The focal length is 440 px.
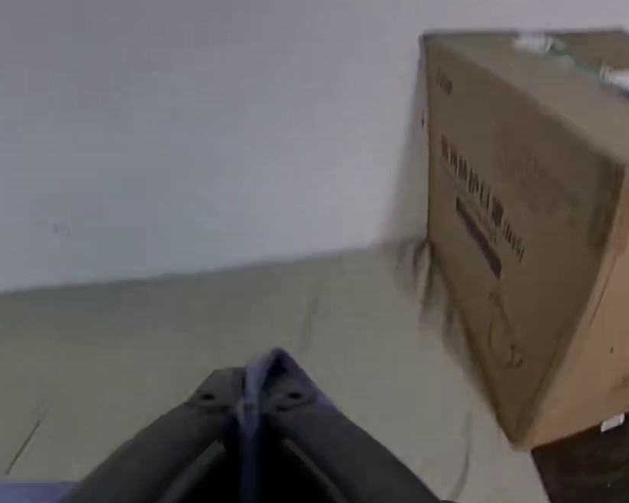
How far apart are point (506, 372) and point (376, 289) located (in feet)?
1.237

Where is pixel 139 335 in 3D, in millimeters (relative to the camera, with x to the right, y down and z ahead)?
(-388, 198, 924)

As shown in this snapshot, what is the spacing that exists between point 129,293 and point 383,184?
0.692 meters

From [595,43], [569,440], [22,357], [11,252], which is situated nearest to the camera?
[569,440]

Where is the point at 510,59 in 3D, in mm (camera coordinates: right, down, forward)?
(344, -310, 653)

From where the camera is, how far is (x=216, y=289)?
3.400 ft

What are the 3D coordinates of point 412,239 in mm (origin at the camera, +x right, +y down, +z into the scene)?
(253, -26, 1111)

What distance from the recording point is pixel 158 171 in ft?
3.073

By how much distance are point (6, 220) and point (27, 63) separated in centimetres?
45.0

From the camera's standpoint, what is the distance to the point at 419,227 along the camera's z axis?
43.37 inches

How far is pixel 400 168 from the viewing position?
100.0 centimetres

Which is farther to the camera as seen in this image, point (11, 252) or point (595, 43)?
point (11, 252)

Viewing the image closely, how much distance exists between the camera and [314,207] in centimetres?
103.6

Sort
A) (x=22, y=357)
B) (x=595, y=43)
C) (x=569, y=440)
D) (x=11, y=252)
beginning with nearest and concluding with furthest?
(x=569, y=440), (x=595, y=43), (x=22, y=357), (x=11, y=252)

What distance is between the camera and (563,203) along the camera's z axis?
1.518 ft

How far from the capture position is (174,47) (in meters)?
0.781

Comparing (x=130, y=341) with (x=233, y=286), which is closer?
(x=130, y=341)

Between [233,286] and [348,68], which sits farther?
[233,286]

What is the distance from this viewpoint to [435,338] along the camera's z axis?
33.55 inches

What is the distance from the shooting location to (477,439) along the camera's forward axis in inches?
26.02

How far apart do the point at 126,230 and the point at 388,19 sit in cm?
78.9

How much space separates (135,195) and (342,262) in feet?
1.727

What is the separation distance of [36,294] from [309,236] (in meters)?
0.788
